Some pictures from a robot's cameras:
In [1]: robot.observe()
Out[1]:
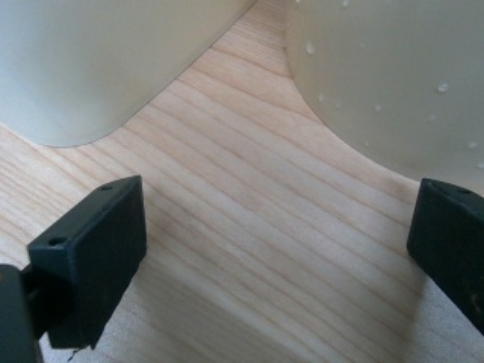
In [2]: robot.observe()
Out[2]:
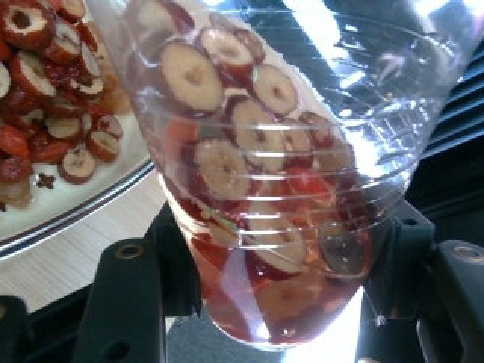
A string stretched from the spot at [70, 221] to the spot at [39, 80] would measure 2 inches.
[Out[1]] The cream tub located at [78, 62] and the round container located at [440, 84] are 4 inches apart.
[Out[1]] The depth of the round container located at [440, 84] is 3 inches.
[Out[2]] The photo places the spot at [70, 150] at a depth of 5 inches.
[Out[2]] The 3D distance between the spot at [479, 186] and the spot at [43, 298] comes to 69 inches.
